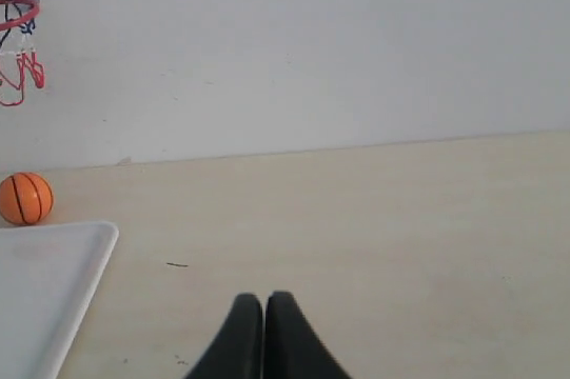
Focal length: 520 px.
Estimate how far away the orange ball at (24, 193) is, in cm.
59.1
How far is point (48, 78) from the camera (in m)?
0.662
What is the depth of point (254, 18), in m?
0.622
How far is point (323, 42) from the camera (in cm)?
63.4
